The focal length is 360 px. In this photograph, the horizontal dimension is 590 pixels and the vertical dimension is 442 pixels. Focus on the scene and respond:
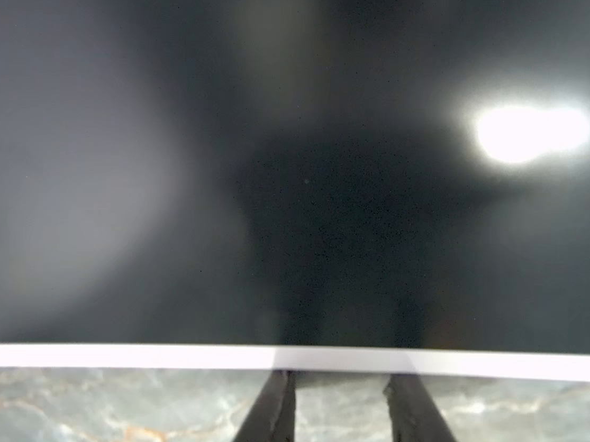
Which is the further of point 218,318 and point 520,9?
point 218,318

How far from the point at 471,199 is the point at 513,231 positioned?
0.038 ft

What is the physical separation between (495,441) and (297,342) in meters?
0.07

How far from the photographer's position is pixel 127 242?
87mm

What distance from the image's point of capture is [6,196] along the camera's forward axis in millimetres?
85

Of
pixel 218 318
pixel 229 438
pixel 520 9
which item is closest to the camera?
pixel 520 9

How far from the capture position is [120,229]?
85 mm

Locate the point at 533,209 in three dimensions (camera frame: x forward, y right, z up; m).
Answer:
(0.065, 0.047, 0.002)

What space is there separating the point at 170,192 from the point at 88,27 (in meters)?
0.03

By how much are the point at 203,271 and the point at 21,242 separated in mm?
44

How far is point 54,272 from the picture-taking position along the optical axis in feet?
0.31

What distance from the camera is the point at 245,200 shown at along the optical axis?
75 mm

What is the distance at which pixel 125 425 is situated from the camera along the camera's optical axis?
127 mm

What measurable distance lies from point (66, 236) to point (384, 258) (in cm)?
7.3

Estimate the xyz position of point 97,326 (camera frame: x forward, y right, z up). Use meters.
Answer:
(0.103, -0.051, -0.025)

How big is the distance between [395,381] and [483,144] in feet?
0.20

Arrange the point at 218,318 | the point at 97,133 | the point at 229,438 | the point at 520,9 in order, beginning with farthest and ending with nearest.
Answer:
1. the point at 229,438
2. the point at 218,318
3. the point at 97,133
4. the point at 520,9

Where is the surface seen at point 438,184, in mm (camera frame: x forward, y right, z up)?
(66, 28, 7)

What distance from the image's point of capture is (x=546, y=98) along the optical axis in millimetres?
54

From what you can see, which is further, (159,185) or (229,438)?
(229,438)

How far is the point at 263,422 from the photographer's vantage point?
77 millimetres

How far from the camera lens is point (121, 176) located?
0.08 meters

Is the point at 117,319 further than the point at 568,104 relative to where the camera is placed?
Yes
